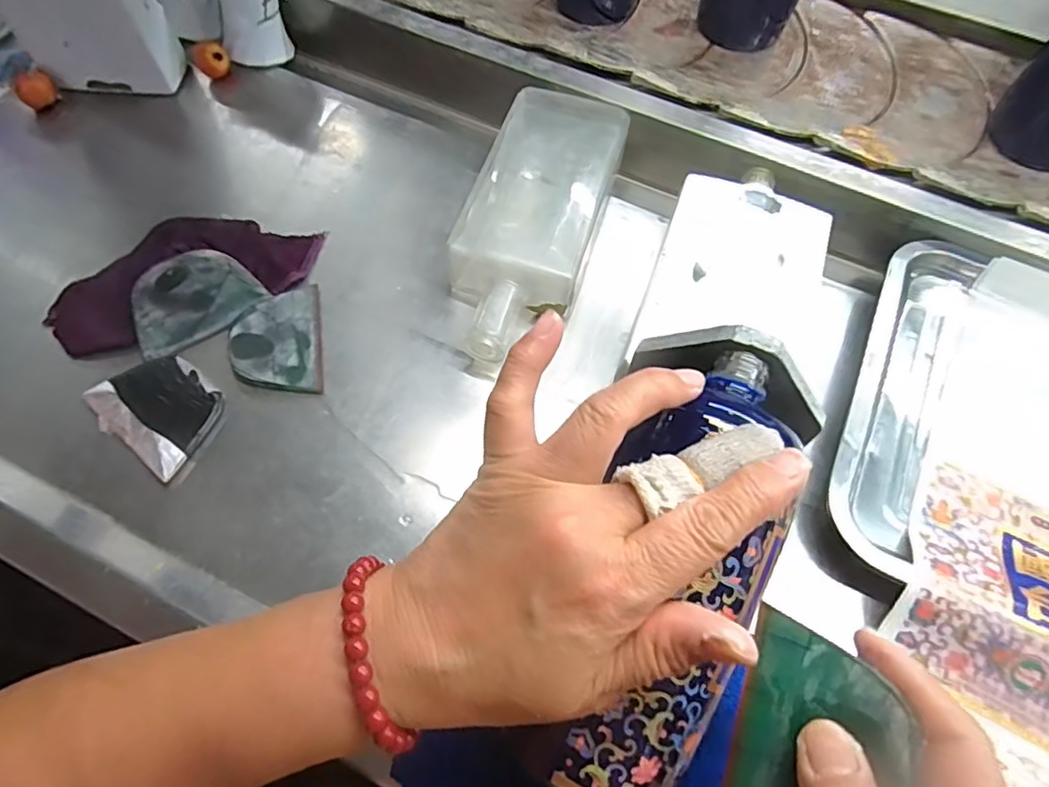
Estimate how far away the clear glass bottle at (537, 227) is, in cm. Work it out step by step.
Endpoints: (569, 95), (478, 364)
True span ~ 20.6 cm
Span in the image = sqrt((569 - 478)**2 + (364 - 95)**2) = 284 px
Focal length ~ 610 px
Depth = focal length * true span / span in the image = 610 * 20.6 / 284 = 44.2 cm
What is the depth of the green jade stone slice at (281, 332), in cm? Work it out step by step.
Endpoints: (305, 284), (305, 393)
True span ~ 7.4 cm
Span in the image = 393 - 284 = 109 px
Depth = focal length * true span / span in the image = 610 * 7.4 / 109 = 41.4 cm
